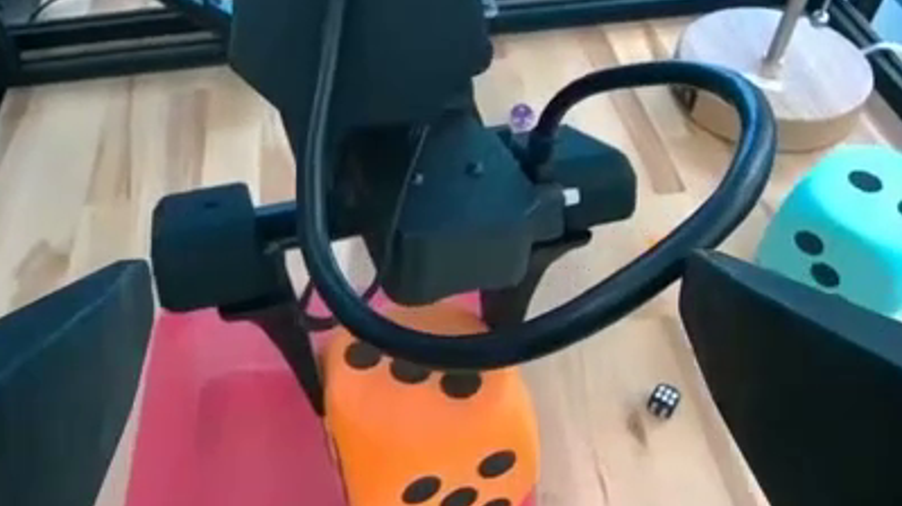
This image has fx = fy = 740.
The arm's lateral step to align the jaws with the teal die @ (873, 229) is 26 centimeters to the right.
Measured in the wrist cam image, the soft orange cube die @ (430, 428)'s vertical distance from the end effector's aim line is 10 centimeters down.
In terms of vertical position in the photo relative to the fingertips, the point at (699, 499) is further down.
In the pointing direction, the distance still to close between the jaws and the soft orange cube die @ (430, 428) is 9 centimeters.
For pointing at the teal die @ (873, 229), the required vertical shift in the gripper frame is down.
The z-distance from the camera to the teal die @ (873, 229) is 39 centimeters.
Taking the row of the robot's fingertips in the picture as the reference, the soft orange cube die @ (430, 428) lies below it.
